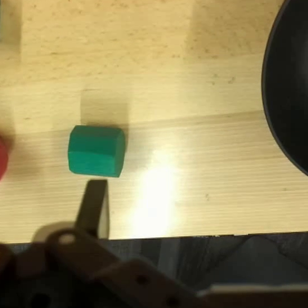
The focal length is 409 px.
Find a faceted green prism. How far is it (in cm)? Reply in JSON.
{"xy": [95, 152], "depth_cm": 30.8}
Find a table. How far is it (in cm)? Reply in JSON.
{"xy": [191, 76], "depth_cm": 30.2}
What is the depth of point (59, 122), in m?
0.339
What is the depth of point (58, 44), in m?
0.302
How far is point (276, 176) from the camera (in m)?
0.341
